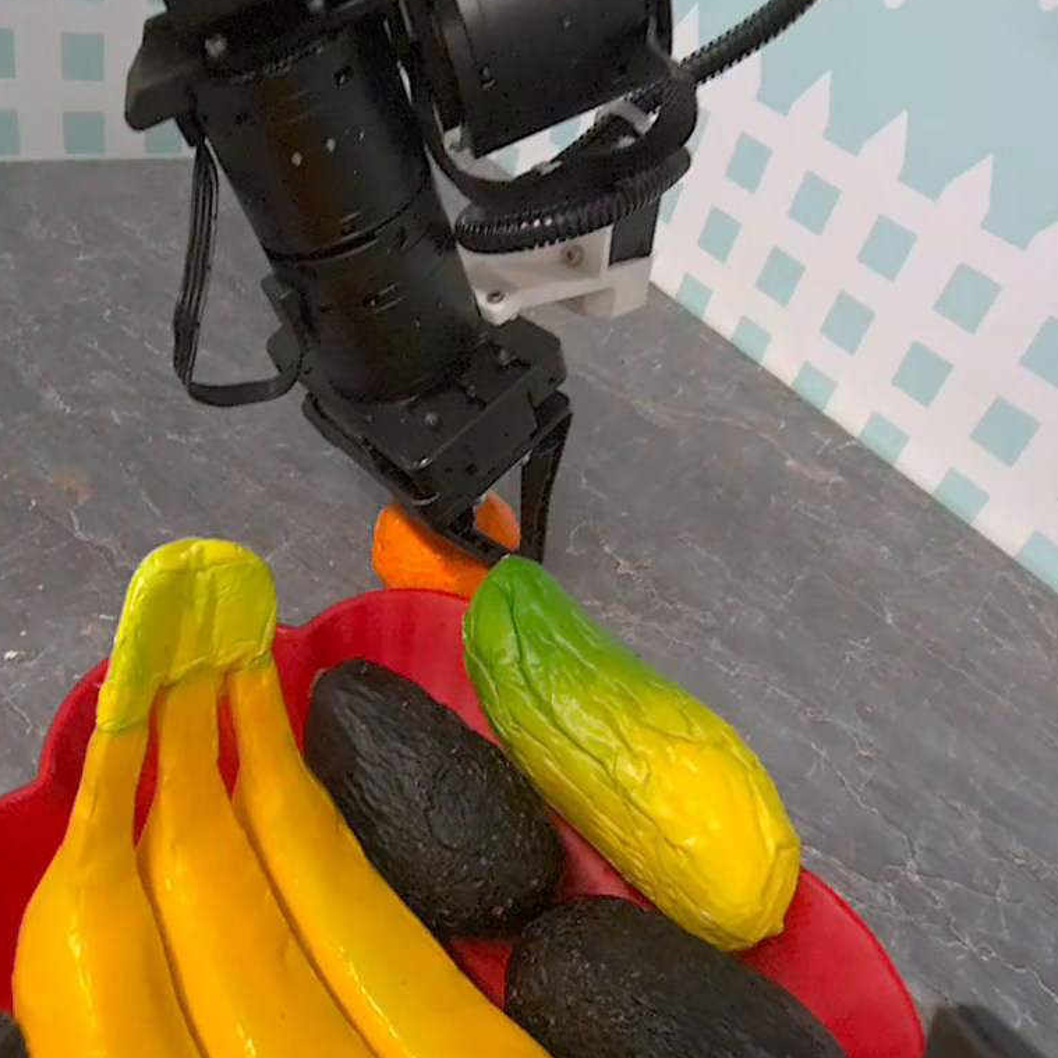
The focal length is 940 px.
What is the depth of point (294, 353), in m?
0.348
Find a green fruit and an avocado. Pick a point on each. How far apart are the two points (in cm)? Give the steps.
Green fruit: pixel (633, 759), depth: about 26.1 cm
Avocado: pixel (653, 1014), depth: about 23.8 cm
Offset in the image plane: about 5.6 cm
Depth offset = 26.1 - 23.8 = 2.3 cm
Total distance = sqrt(offset in the image plane^2 + depth offset^2) = sqrt(5.6^2 + 2.3^2) = 6.1 cm
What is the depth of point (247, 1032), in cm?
21.8
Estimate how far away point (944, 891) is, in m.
0.353
